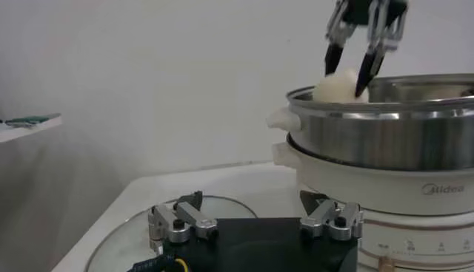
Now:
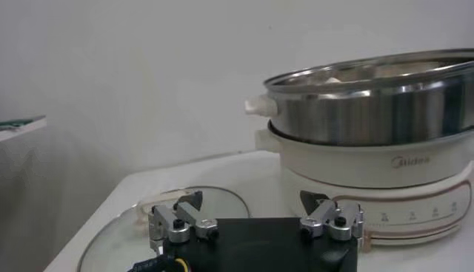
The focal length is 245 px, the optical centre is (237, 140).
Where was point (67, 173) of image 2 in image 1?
[75, 172]
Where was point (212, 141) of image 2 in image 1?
[223, 150]
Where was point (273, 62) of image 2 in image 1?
[291, 74]
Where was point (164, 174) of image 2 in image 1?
[173, 180]
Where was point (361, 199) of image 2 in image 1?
[386, 224]
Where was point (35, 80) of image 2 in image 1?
[53, 79]
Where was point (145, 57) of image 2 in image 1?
[163, 62]
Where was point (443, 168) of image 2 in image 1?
out of view
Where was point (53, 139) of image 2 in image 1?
[65, 137]
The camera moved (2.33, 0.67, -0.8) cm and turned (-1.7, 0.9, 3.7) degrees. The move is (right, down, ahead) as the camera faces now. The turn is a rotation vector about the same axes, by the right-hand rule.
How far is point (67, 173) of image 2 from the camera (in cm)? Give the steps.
Match in image 1: (75, 172)
Lens distortion: small
Corrected for the turn = (75, 172) rotated by (1.7, -0.9, -3.7) degrees = (72, 175)
Parallax in x = 72 − 67 = 5 px, too small to triangulate
Depth by eye ≈ 72.5 cm
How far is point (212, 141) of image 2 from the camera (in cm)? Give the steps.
Match in image 1: (223, 150)
Lens distortion: small
Corrected for the turn = (223, 150) rotated by (1.7, -0.9, -3.7) degrees = (220, 144)
Parallax in x = 220 − 212 = 8 px, too small to triangulate
Depth by eye ≈ 72.0 cm
